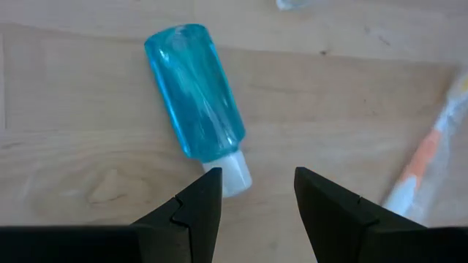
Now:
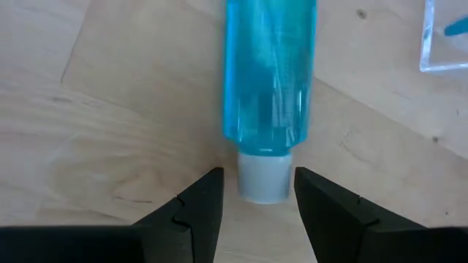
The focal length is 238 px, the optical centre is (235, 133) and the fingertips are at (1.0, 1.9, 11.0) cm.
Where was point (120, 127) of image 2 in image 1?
[74, 146]
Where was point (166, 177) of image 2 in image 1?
[130, 171]
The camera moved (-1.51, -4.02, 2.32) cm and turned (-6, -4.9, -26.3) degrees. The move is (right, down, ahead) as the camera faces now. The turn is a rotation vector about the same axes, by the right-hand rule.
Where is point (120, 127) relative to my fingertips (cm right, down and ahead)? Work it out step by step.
In image 1: (74, 146)
Lens distortion: small
Without the rotation = (74, 146) rotated by (6, 4.9, 26.3) degrees = (115, 56)
Shift in y = 56 - 127 = -71 px
Pixels from centre = 56 - 133 = -77 px
Depth = (focal length · move down - pixels from centre · move ahead) / shift = (238 · (-4.02) - (-77) · 2.32) / (-71) = (-956.76 - (-178.64)) / (-71) = -778.12 / (-71) = 11.0 cm
Right of the camera = (x - centre x) · depth / focal length = (120 - 235) · 11.0 / 238 = -5.3 cm
Down from the camera = (y - centre y) · depth / focal length = (127 - 133) · 11.0 / 238 = -0.3 cm
From the fingertips = (right, down, depth) - fingertips = (-5.3, -0.3, 11.0) - (1.0, 1.9, 11.0) = (-6.3, -2.2, 0.0) cm
Is that point where the fingertips would close? no
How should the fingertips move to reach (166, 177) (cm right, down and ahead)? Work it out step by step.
In image 1: (130, 171)
Lens distortion: small
Without the rotation = (130, 171) rotated by (6, 4.9, 26.3) degrees = (153, 102)
Shift in y = 102 - 177 = -75 px
Pixels from centre = 102 - 133 = -31 px
Depth = (focal length · move down - pixels from centre · move ahead) / shift = (238 · (-4.02) - (-31) · 2.32) / (-75) = (-956.76 - (-71.92)) / (-75) = -884.84 / (-75) = 11.8 cm
Right of the camera = (x - centre x) · depth / focal length = (166 - 235) · 11.8 / 238 = -3.4 cm
Down from the camera = (y - centre y) · depth / focal length = (177 - 133) · 11.8 / 238 = 2.2 cm
From the fingertips = (right, down, depth) - fingertips = (-3.4, 2.2, 11.8) - (1.0, 1.9, 11.0) = (-4.4, 0.3, 0.8) cm
Is that point where the fingertips would close? maybe
